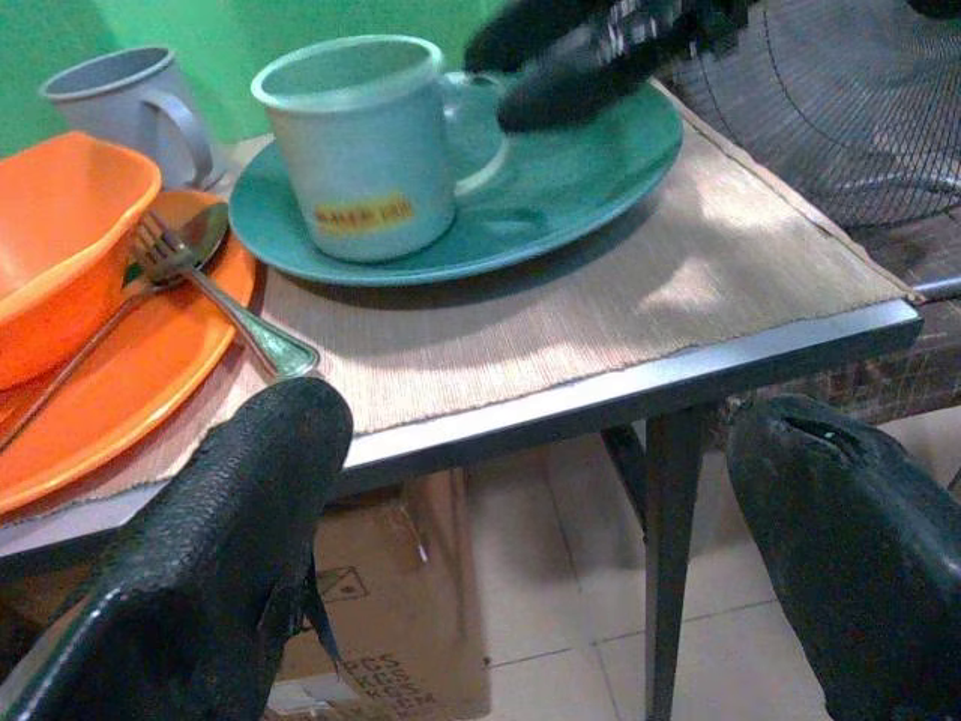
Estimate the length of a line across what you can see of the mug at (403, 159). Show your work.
Actual size ≈ 10.2 cm
Edges: (354, 38), (436, 240)
Apparent size = sqrt((436 - 354)^2 + (240 - 38)^2) = 218 px
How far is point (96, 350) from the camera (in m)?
0.27
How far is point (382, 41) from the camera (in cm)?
27.6
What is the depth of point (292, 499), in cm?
7.7
